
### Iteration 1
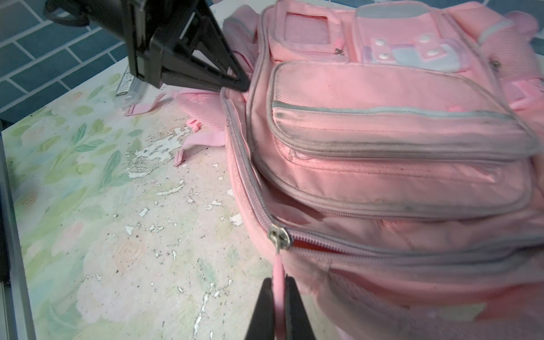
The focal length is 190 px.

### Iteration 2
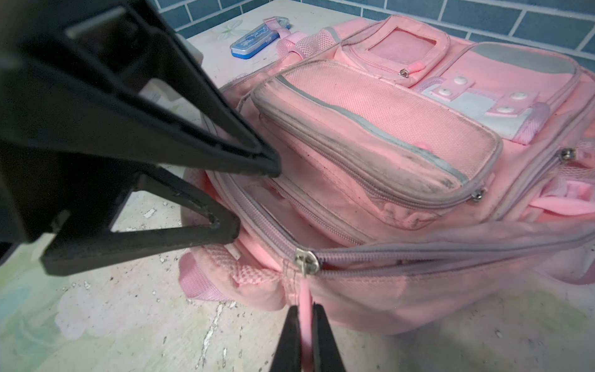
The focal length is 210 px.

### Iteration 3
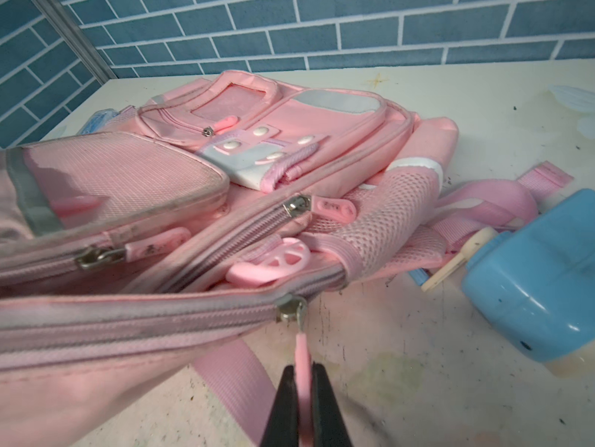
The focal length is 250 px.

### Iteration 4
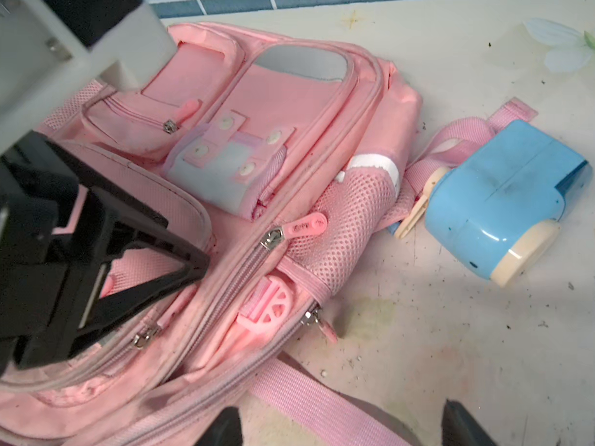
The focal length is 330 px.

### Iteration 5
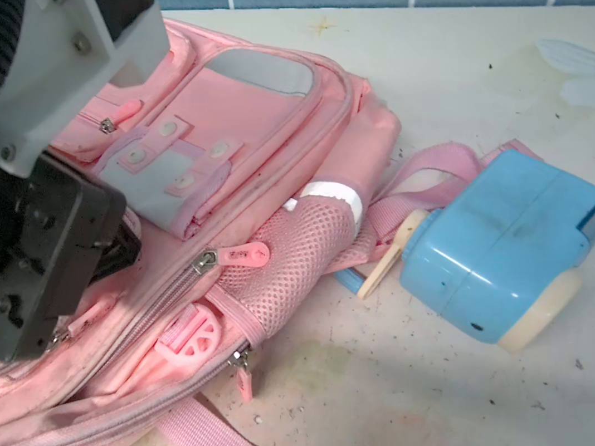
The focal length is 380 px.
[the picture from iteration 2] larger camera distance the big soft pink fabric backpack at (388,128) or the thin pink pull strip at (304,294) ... The big soft pink fabric backpack
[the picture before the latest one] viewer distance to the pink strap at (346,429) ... 19.8 cm
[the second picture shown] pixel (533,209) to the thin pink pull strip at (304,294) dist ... 17.7 cm
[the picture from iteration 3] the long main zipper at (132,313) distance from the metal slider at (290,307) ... 5.1 cm
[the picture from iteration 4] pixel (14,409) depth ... 21.6 cm
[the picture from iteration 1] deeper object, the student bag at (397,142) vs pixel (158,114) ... Pixel (158,114)
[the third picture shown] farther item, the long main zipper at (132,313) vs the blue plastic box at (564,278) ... The blue plastic box
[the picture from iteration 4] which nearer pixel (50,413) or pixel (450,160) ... Pixel (50,413)
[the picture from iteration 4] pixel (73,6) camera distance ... 12.6 cm
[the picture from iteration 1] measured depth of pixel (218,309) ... 19.3 cm
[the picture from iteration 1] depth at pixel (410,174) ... 14.6 cm
